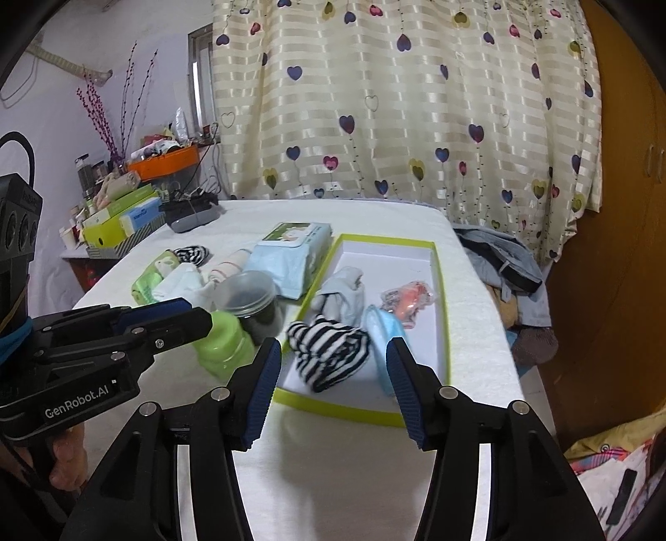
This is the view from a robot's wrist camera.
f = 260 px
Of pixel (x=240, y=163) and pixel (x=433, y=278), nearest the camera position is pixel (x=433, y=278).
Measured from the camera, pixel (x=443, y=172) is 69.5 centimetres away.
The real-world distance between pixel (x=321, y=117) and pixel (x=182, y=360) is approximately 75.0 centimetres.
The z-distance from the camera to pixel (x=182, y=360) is 25.4 centimetres.
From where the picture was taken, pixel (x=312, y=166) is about 75.8 centimetres away.
